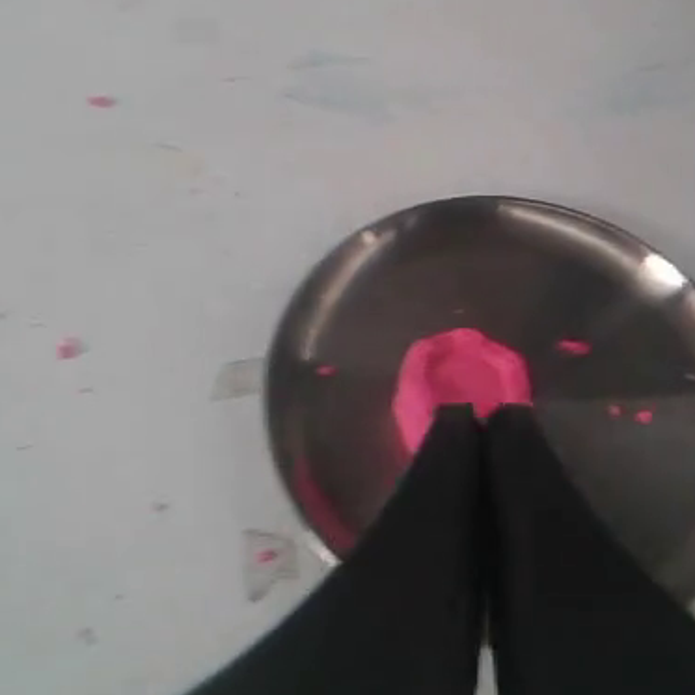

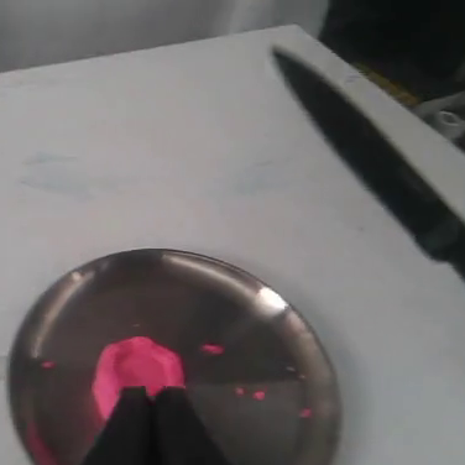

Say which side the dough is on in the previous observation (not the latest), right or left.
right
